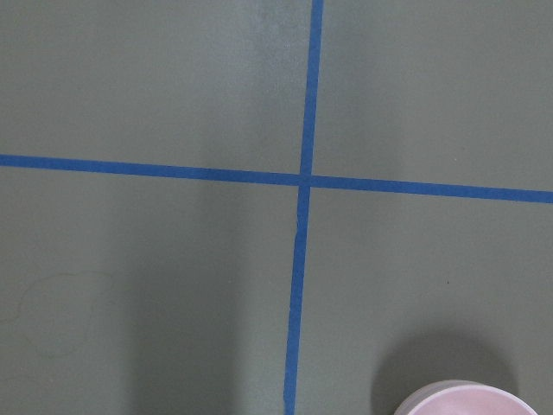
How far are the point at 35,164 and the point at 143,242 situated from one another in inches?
4.54

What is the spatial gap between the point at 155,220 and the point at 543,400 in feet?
1.171

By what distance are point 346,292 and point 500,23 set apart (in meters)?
0.274

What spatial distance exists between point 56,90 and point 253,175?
0.188m

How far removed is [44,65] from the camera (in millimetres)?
348

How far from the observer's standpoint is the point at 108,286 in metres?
0.335

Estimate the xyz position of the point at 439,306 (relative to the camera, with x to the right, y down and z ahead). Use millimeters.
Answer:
(137, 84, 335)

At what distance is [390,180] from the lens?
0.343 meters

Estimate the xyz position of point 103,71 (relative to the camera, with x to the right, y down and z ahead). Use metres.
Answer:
(-0.151, -0.118, 0.348)

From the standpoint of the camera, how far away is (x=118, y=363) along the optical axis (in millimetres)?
330

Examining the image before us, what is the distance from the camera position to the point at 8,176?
0.341 m

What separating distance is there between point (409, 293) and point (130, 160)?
0.863 ft

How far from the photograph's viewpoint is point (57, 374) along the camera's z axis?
32.9cm

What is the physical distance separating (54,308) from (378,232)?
28.0 cm

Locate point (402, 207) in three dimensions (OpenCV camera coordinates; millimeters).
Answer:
(107, 1, 341)

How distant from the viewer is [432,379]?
13.00 inches

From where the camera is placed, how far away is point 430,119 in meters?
0.346

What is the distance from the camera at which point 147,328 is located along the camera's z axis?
0.332 meters
